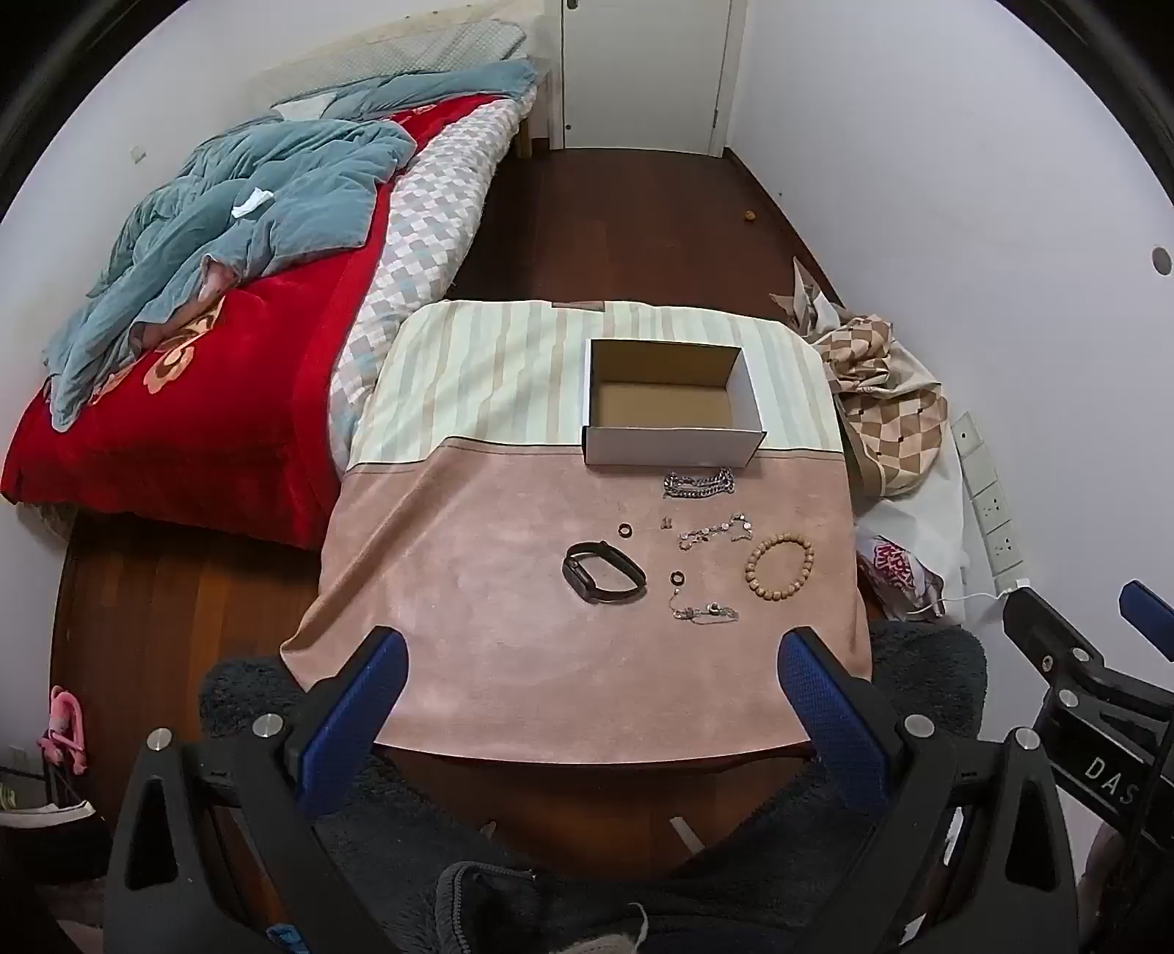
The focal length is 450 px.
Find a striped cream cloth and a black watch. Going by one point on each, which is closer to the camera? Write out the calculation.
Striped cream cloth: pixel (495, 372), depth ~ 52.4 cm
Black watch: pixel (580, 581), depth ~ 40.9 cm
Depths: 40.9 < 52.4
Closer to the camera: black watch
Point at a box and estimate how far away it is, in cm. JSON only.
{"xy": [658, 402], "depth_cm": 51.3}
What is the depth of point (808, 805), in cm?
28.0
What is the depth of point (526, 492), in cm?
46.0
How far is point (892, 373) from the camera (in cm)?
80.6
